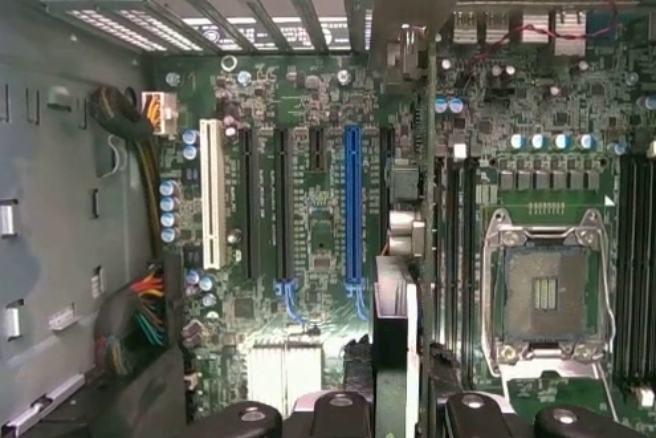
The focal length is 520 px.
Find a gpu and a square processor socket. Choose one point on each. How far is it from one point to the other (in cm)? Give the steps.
Gpu: pixel (396, 372), depth ≈ 12.5 cm
Square processor socket: pixel (546, 292), depth ≈ 31.5 cm
Difference in the image plane ≈ 10.1 cm
Depth difference = 31.5 - 12.5 = 19.0 cm
Total distance = sqrt(difference in the image plane^2 + depth difference^2) = sqrt(10.1^2 + 19.0^2) = 21.5 cm
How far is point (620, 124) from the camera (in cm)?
31.0
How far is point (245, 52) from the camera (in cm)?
29.9
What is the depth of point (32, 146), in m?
0.206
